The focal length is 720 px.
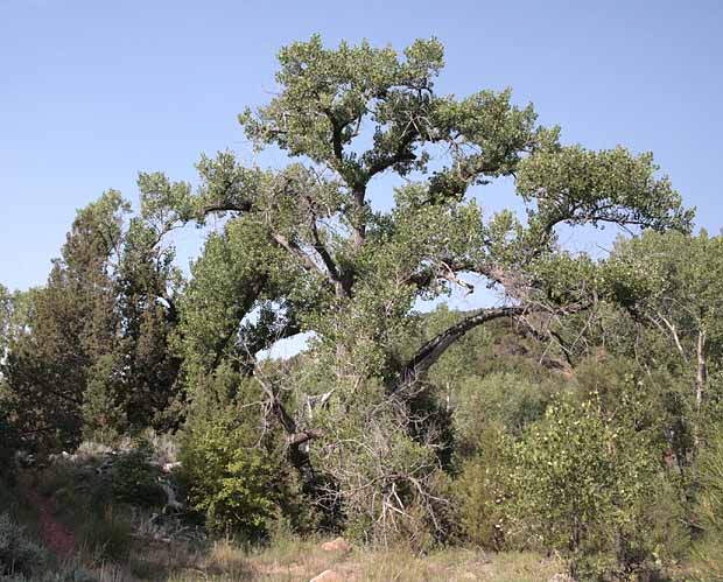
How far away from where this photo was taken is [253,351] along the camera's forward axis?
862 inches

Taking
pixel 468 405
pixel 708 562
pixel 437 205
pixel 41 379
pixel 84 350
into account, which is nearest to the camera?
pixel 708 562

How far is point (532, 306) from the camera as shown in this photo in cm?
1772

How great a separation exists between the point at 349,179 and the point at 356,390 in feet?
21.1

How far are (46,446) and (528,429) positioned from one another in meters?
9.89

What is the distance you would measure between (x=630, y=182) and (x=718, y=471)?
10.5 m

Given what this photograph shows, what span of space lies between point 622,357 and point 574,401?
6.62 metres

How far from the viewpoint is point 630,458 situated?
11164mm

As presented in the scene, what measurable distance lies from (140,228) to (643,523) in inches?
675

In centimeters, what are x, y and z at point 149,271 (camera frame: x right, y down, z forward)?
(-684, -64, 2328)

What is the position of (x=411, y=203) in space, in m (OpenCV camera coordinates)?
(1.39, -2.46, 20.22)

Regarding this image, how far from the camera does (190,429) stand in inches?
720

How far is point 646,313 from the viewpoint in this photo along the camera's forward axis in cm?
1791

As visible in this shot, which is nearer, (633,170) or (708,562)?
(708,562)

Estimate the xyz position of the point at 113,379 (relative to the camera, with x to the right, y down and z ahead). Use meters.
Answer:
(-7.55, 2.70, 21.94)

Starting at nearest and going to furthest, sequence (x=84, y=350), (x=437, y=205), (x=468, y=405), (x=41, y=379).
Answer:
(x=41, y=379) → (x=437, y=205) → (x=84, y=350) → (x=468, y=405)

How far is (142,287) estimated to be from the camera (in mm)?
23312

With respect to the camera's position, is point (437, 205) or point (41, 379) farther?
point (437, 205)

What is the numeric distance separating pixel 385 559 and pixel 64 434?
6.98m

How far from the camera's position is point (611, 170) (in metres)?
17.9

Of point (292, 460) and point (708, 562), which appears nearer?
point (708, 562)

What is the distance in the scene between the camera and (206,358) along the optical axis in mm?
20922

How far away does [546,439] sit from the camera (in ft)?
35.7
